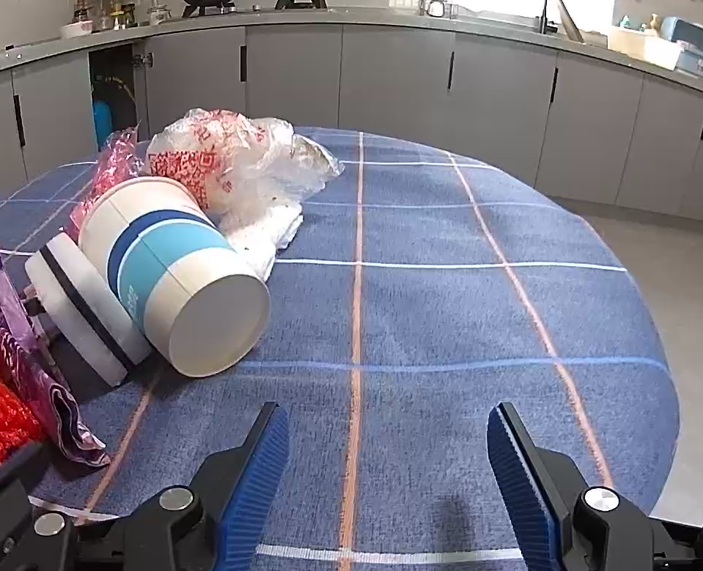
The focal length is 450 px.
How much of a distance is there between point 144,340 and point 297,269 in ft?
0.362

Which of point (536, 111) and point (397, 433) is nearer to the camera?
point (397, 433)

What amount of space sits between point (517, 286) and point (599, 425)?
0.356ft

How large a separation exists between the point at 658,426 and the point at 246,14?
1.863m

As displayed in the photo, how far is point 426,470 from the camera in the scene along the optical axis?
0.148 m

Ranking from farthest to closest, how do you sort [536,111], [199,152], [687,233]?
[687,233]
[536,111]
[199,152]

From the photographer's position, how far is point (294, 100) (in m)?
1.725

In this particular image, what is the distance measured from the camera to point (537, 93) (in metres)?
1.631

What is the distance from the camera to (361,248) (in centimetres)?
29.2

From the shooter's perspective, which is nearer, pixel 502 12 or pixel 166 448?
pixel 166 448

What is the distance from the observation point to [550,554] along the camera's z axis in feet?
0.205

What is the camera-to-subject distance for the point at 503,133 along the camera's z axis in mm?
1737

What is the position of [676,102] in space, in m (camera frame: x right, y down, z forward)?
(1.466, -0.863, 1.559)

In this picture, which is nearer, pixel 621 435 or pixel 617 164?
pixel 621 435

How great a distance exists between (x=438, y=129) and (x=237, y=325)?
1741 millimetres

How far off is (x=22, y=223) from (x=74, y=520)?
320mm

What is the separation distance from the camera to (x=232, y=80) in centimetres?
168.0

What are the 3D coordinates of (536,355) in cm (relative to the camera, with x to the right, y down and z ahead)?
(8.7, 3.2, 19.8)

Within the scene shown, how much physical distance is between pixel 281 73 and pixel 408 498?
1.808 metres

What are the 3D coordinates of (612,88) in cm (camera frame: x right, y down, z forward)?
(109.7, -86.2, 157.3)

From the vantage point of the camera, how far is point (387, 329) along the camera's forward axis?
0.221 meters

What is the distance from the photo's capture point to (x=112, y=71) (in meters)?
1.646

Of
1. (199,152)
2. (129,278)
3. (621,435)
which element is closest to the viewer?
(621,435)
